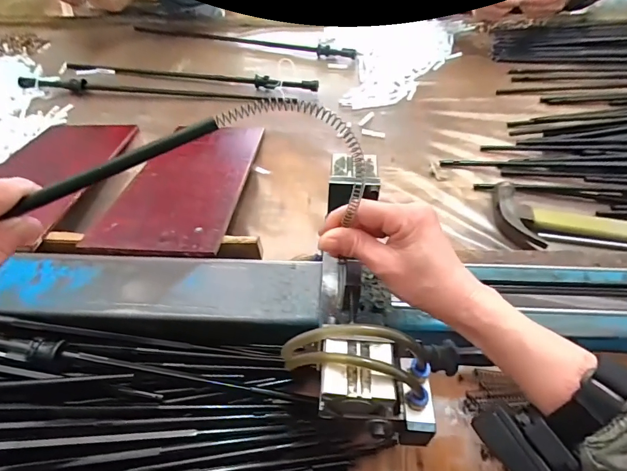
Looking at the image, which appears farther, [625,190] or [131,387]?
[625,190]

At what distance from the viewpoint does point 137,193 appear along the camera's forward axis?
1.811 feet

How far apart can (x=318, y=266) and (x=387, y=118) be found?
0.44 meters

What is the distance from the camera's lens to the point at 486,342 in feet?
0.91

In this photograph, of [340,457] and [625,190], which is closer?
[340,457]

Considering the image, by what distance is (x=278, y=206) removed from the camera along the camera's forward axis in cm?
61.7

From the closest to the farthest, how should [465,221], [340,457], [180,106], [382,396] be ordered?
[382,396] → [340,457] → [465,221] → [180,106]

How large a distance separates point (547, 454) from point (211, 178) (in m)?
0.50

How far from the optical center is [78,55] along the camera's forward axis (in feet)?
3.00

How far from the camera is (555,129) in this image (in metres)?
0.72

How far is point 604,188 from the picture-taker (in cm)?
61.7

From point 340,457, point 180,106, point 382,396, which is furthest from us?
point 180,106

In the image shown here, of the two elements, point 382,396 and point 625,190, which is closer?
point 382,396

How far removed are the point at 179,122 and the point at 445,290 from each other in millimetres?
639

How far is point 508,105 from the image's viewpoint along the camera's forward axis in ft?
2.55

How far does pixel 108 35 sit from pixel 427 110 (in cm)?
80.0

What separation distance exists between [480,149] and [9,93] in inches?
36.22

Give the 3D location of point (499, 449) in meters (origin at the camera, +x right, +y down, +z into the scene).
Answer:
(0.125, 0.144, 0.269)

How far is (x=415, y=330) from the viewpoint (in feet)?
1.21

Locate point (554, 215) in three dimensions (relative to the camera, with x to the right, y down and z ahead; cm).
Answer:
(36.3, -3.1, 60.0)

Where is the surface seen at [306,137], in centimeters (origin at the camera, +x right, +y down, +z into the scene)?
(-1.3, -18.1, 73.1)

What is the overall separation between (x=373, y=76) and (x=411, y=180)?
32.8cm

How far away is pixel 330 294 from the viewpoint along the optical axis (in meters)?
0.39
